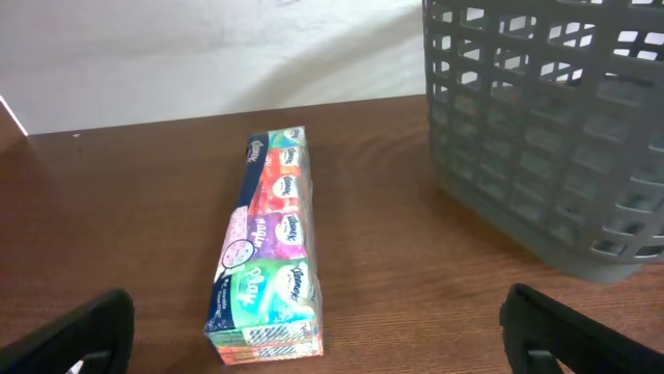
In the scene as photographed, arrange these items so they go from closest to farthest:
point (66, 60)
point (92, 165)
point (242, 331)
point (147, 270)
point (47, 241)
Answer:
point (242, 331), point (147, 270), point (47, 241), point (92, 165), point (66, 60)

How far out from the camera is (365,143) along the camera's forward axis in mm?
491

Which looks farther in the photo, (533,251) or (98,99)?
(98,99)

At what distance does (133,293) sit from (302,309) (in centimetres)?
18.9

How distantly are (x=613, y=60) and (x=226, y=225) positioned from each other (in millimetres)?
349

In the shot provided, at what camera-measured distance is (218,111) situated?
61.9 cm

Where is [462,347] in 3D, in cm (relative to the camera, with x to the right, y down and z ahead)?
(9.4, 11.6, 24.4)

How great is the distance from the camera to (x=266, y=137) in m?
0.40

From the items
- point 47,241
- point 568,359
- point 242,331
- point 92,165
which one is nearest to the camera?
point 568,359

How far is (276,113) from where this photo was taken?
1.983ft

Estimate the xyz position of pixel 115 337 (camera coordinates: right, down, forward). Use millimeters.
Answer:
(-56, 38, 85)

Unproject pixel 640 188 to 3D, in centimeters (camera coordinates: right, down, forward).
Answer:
(18.4, 0.0, 19.9)

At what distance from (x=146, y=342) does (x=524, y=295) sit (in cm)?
28.7

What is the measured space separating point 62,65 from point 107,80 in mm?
68

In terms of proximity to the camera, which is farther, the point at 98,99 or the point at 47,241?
the point at 98,99

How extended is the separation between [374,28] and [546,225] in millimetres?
413

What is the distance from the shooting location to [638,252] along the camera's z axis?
242 mm

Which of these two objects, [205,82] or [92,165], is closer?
[92,165]

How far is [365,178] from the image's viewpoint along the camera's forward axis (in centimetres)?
42.2

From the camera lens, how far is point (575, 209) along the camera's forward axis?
243mm

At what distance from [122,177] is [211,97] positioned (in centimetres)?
21.0

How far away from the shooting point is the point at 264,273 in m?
0.24

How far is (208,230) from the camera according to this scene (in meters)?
0.37
